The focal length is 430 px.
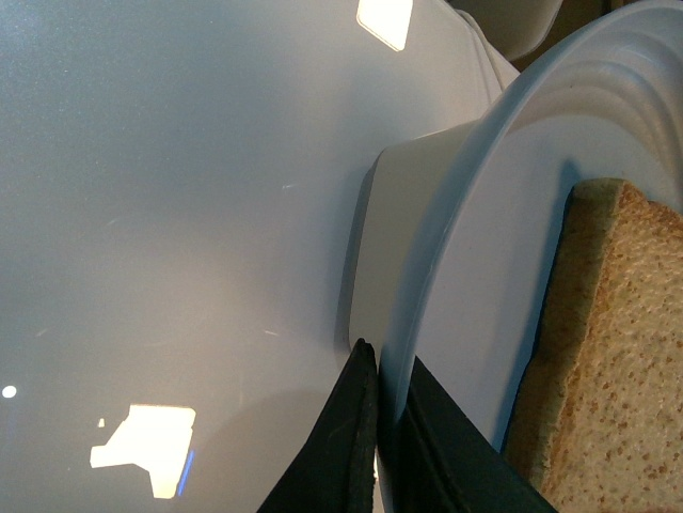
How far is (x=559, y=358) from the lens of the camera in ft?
0.429

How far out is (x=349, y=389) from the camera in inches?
3.15

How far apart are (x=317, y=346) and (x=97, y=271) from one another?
20.9 cm

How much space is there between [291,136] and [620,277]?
0.340m

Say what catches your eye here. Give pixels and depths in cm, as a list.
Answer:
- bread (618, 363): 13.3 cm
- plate (470, 267): 11.7 cm

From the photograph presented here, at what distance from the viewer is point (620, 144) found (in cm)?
14.7

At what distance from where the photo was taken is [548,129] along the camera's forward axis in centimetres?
12.9

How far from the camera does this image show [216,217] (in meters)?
0.372

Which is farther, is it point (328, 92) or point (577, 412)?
point (328, 92)

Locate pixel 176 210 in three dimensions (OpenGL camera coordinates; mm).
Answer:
(-136, 44, -353)

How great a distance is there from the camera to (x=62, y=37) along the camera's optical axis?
12.05 inches

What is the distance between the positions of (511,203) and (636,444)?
0.090m

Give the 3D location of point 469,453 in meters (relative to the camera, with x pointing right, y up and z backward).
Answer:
(0.020, -0.030, -0.067)

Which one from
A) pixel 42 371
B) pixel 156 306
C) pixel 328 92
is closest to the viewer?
pixel 42 371

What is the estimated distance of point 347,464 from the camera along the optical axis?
0.212 ft

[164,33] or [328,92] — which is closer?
[164,33]

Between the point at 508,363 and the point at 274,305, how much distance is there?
0.969 feet

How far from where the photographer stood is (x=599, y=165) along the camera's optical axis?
0.144m
